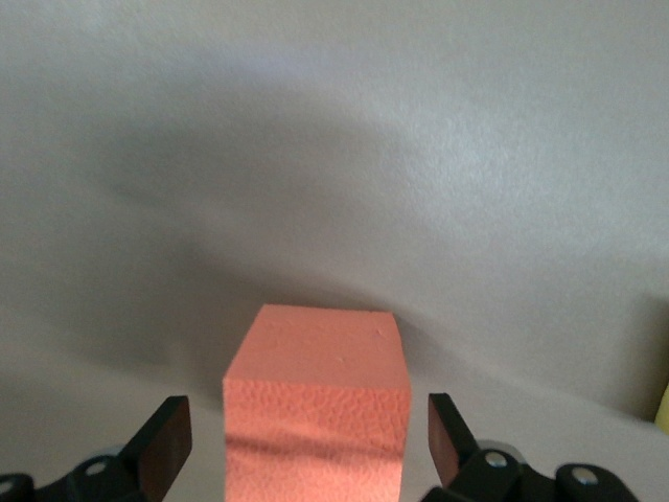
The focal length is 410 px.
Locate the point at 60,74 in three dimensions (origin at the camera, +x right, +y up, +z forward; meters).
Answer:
(-0.110, 0.071, 0.159)

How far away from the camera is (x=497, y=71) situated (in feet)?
0.513

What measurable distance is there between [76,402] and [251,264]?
0.115m

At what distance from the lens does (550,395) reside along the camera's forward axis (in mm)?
192

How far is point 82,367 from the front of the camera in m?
0.192

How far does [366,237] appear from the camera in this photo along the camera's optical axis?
174 millimetres

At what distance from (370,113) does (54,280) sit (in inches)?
6.21

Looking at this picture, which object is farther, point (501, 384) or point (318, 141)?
point (501, 384)

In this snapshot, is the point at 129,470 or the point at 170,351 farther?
the point at 170,351

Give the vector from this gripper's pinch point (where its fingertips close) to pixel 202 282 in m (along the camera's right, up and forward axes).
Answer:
(-0.049, 0.046, 0.016)

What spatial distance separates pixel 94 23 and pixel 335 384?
0.161 m

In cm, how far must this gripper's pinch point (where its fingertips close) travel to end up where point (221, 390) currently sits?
5.5

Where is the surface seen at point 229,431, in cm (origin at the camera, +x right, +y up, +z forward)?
(-3.4, -5.6, 12.6)

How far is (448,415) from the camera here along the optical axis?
13.1cm

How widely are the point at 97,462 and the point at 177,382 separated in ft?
0.298

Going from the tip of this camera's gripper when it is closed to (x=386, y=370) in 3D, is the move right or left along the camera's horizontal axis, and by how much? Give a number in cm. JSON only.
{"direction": "right", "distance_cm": 2.7}

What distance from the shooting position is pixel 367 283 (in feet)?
0.587

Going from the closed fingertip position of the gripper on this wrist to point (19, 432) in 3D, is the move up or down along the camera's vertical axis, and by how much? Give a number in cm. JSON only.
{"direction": "down", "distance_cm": 3.1}

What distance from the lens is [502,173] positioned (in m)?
0.166

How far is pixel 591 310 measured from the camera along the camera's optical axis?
180 mm

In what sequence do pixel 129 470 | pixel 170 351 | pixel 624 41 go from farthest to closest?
pixel 170 351 > pixel 624 41 > pixel 129 470

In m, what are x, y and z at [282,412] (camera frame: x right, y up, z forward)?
(-0.017, -0.049, 0.124)

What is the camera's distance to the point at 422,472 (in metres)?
0.204

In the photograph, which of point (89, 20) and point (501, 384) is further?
point (501, 384)

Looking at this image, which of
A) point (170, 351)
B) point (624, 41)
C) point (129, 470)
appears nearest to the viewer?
point (129, 470)

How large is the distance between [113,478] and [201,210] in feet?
0.340

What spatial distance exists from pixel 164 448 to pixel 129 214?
0.097 m
